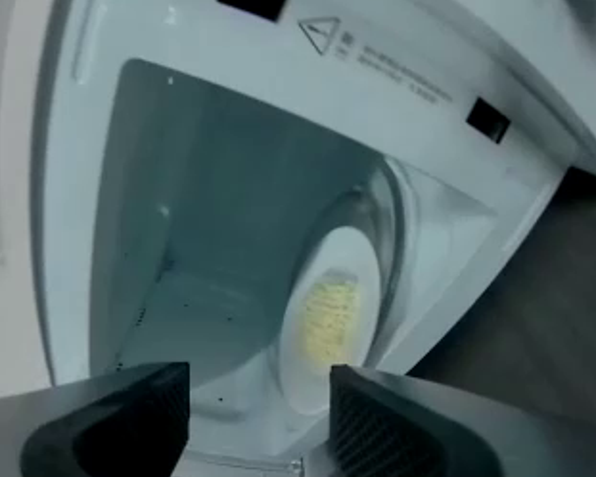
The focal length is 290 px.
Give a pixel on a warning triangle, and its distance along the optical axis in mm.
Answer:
(317, 33), 87 mm

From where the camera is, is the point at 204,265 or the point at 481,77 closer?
the point at 481,77

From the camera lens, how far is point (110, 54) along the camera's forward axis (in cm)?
7.9

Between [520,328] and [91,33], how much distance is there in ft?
0.840

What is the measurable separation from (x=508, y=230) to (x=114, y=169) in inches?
7.92

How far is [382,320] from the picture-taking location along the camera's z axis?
19.8 cm

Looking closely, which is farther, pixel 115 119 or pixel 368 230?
pixel 368 230

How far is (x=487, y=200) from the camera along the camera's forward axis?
132mm

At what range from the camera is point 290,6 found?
0.266 ft

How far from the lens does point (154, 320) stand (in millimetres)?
352

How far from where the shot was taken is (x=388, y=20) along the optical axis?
0.282 feet

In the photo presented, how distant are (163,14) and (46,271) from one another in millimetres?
136

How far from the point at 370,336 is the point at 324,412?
0.088 metres

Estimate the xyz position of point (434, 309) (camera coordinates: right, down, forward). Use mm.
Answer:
(82, 42, 167)

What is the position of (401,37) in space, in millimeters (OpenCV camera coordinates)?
(39, -71, 90)

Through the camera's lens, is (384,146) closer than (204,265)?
Yes

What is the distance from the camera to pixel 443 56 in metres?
0.094

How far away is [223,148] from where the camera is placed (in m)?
0.357
